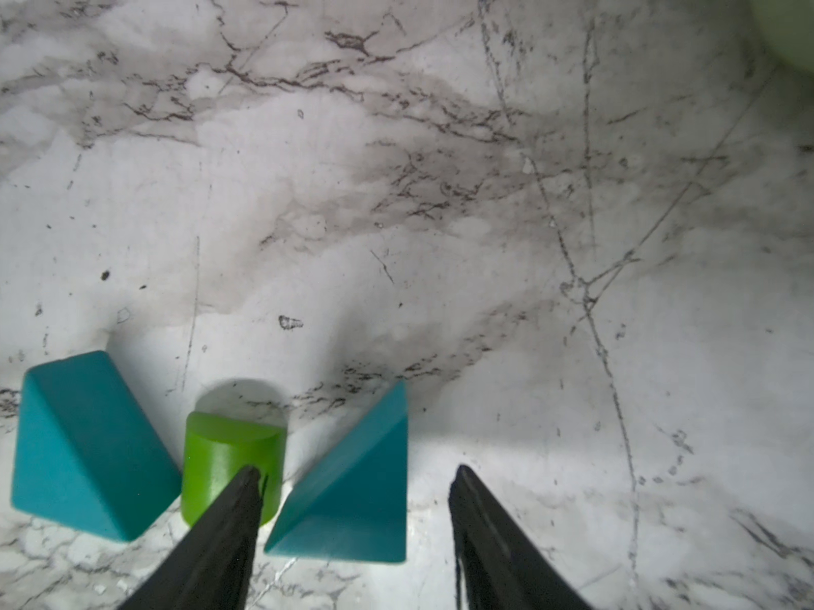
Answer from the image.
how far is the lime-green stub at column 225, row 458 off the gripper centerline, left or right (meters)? 0.043m to the left.
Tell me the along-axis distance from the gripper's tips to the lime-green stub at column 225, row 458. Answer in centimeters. 1.3cm.
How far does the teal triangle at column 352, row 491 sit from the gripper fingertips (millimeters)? 4mm.
